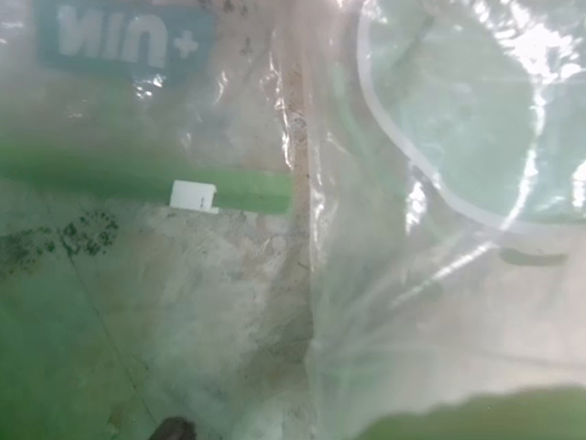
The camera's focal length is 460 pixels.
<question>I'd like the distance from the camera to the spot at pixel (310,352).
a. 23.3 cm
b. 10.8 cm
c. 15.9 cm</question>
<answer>c</answer>
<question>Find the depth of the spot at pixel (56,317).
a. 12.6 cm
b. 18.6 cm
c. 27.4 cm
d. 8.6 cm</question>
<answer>b</answer>
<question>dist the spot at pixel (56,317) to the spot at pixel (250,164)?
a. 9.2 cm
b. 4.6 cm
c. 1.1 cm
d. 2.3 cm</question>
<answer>a</answer>
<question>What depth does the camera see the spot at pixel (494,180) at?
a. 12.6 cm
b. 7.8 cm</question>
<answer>a</answer>
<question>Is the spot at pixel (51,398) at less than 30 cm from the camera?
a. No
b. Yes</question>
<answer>b</answer>
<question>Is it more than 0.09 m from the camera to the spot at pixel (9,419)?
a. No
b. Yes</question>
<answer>b</answer>
